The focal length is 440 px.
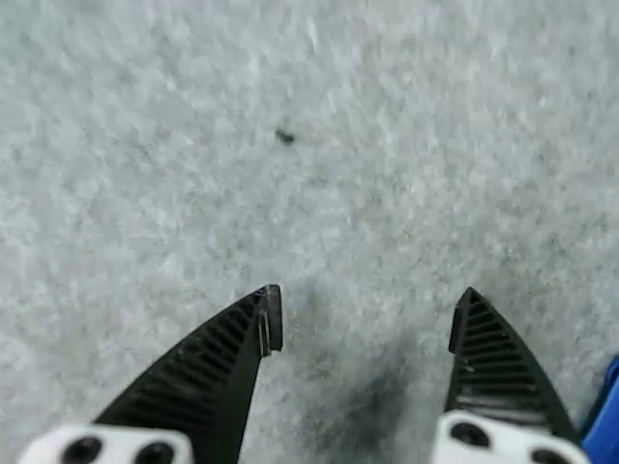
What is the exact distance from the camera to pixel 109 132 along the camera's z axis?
13.4 centimetres

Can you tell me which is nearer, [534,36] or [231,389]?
[231,389]

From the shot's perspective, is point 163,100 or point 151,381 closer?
point 151,381

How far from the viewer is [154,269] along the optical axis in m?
0.137

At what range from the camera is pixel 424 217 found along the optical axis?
0.464ft

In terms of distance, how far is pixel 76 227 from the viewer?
135 millimetres

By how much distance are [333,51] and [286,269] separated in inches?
2.73

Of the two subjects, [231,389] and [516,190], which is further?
[516,190]

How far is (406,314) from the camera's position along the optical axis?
0.143 metres

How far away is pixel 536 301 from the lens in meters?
0.145

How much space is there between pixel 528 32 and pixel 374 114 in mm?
56

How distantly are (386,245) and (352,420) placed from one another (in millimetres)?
58

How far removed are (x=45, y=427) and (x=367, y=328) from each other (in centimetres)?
10.6

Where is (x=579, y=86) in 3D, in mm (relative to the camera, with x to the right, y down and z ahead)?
(91, -45, 142)

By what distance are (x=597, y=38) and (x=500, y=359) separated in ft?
0.374

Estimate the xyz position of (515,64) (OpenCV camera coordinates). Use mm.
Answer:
(69, -52, 140)

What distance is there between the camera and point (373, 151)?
13.9cm

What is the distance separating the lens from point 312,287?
5.52 inches

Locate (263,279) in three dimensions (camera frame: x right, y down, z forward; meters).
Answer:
(-0.011, 0.017, 0.139)

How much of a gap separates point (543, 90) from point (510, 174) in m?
0.029

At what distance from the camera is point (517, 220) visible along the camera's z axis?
143mm
